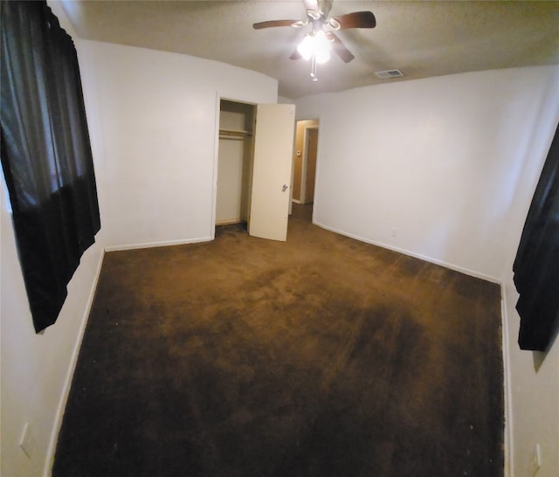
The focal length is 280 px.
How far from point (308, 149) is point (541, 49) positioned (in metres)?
4.78

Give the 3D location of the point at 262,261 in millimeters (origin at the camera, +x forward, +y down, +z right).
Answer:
(3543, 296, -218)

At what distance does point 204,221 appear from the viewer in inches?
161

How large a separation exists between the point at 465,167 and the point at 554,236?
256cm

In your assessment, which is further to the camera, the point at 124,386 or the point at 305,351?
the point at 305,351

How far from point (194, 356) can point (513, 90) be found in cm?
411

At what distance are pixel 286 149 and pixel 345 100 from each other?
58.0 inches

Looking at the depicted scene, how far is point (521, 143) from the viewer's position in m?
3.04

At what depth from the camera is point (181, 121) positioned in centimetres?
359

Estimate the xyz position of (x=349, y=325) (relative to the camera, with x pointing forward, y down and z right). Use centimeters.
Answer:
(233, 73, 59)

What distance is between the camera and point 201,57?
3.47 meters

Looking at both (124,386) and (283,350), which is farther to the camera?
(283,350)

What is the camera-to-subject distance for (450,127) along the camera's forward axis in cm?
352

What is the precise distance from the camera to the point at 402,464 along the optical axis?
132 cm

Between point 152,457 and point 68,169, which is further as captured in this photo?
point 68,169

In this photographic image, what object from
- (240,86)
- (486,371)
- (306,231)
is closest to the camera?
(486,371)

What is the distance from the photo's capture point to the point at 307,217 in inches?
233

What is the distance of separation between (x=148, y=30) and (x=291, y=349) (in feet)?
10.6

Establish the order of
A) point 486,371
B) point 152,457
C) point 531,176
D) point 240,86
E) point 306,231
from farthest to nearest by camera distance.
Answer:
point 306,231
point 240,86
point 531,176
point 486,371
point 152,457

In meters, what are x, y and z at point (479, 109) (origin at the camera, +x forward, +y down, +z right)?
(3.26, -1.52, 2.36)

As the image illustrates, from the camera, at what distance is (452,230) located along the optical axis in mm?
3656

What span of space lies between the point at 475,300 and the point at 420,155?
203cm

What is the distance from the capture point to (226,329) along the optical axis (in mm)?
2164
